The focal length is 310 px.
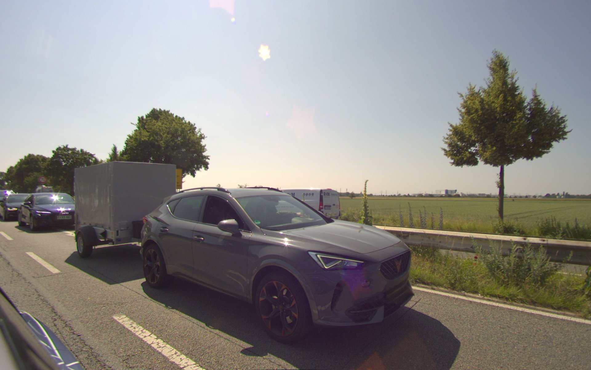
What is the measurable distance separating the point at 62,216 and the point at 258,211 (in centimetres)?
1108

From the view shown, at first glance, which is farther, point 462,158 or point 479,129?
point 462,158

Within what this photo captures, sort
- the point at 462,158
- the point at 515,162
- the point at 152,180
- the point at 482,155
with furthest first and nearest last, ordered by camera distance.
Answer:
the point at 462,158, the point at 482,155, the point at 515,162, the point at 152,180

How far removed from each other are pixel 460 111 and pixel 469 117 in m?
1.50

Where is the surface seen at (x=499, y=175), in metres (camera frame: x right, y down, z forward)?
(11.66, -0.44, 17.18)

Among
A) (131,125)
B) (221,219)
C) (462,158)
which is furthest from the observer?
(131,125)

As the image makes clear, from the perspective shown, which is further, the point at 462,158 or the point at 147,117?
the point at 147,117

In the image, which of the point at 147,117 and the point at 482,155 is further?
the point at 147,117

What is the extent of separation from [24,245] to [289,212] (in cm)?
855

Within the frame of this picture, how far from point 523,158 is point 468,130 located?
315 centimetres

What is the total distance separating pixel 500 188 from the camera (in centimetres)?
1720

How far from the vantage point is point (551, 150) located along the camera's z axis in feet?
54.8

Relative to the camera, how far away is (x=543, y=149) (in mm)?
15652

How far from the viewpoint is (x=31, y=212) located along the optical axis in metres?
11.7

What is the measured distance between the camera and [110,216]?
6.25m

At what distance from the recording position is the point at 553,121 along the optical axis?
1529 cm

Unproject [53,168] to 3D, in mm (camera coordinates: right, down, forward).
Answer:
(-51420, -3269, 66371)

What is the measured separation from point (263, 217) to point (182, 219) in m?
1.16

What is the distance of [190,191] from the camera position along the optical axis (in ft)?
15.2

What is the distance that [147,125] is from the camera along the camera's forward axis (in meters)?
35.7

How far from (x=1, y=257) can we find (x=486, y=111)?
20.0 m

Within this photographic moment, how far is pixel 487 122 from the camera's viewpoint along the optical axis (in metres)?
16.4

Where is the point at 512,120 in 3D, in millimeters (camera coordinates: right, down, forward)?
(11660, -3245, 16139)
